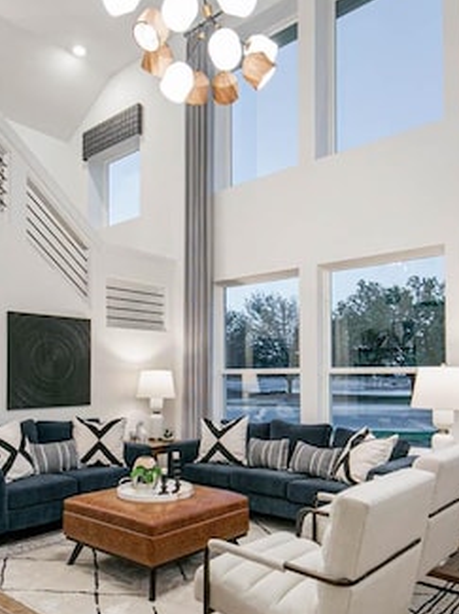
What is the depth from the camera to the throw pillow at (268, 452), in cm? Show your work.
Edges: (247, 454), (289, 454)
True span across the line of sight ≈ 37.3 cm
Span in pixels = 289 - 247 = 42 px
Focal length ≈ 540 px
Distance = focal length * true span / span in pixels = 540 * 37.3 / 42 = 479.6 cm
